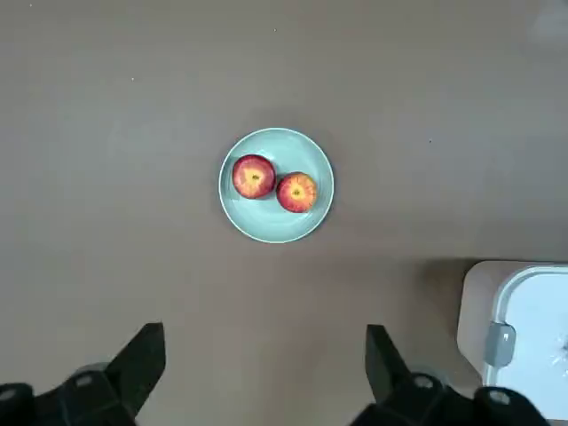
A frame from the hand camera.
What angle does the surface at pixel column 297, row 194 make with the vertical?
around 87 degrees
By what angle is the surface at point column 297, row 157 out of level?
around 7 degrees
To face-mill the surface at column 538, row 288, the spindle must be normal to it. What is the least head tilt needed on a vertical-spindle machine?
around 1 degree
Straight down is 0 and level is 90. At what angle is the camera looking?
around 6 degrees
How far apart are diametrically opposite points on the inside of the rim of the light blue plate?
around 185 mm
